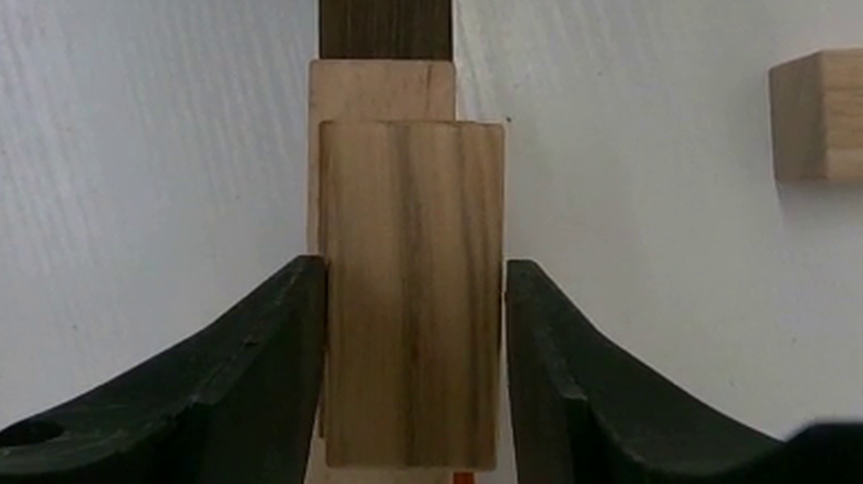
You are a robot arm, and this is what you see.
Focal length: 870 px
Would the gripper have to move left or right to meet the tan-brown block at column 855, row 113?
Right, no doubt.

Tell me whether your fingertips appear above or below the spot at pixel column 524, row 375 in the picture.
The fingertips appear above the spot at pixel column 524, row 375 in the picture.

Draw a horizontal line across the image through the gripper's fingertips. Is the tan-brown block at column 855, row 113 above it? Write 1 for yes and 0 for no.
1.

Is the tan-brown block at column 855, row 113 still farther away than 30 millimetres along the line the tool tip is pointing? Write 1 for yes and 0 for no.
1

